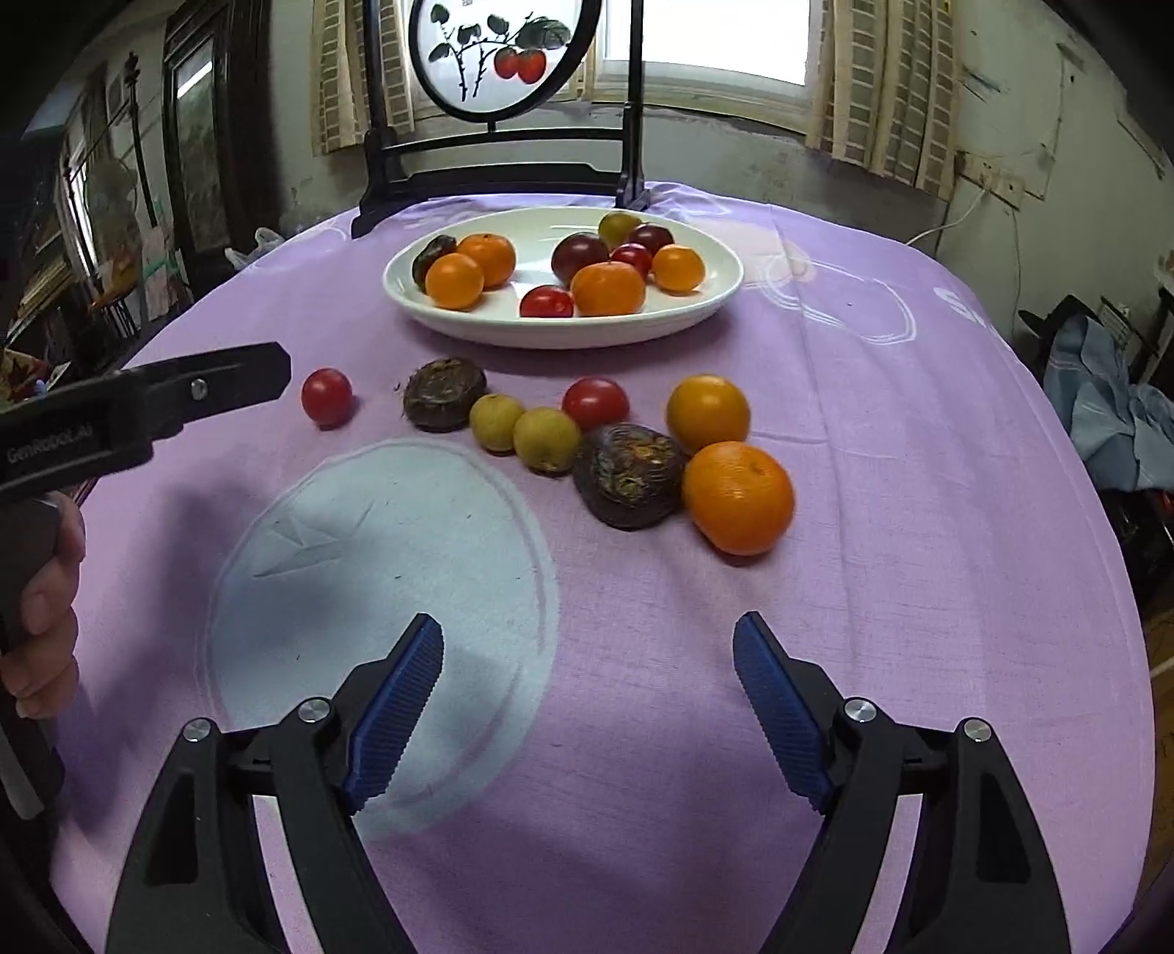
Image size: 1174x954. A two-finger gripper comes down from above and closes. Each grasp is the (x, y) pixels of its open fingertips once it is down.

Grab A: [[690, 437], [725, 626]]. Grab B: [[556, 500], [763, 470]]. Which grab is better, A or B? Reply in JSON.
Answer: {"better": "B", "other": "blocked"}

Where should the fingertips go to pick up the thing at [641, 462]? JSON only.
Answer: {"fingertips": [[615, 420], [630, 565]]}

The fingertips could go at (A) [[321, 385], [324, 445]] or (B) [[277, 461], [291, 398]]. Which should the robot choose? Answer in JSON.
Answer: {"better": "A", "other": "misses"}

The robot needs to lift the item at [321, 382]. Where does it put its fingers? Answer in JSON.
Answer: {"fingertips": [[292, 430], [371, 387]]}

